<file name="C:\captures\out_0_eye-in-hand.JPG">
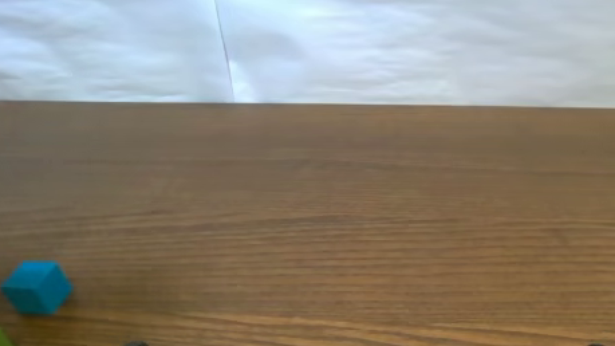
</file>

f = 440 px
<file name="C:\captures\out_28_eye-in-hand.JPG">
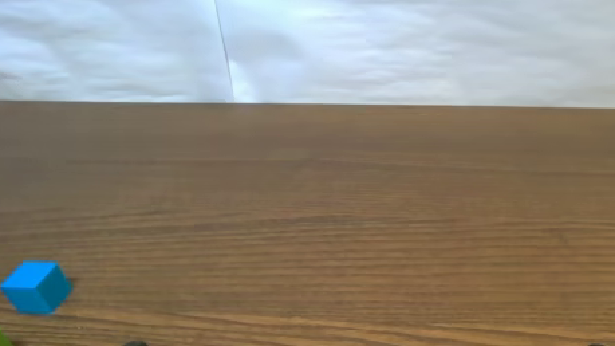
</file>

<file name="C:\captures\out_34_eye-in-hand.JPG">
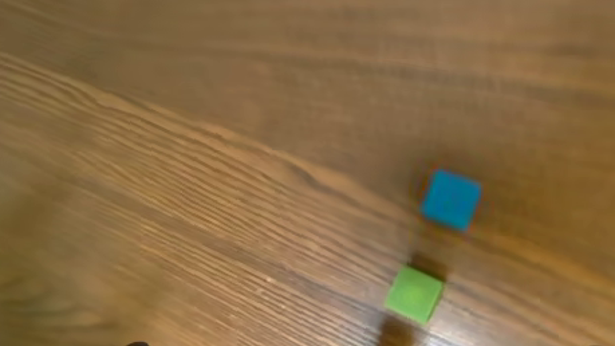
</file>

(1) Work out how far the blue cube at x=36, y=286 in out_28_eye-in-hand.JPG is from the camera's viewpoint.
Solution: 0.299 metres
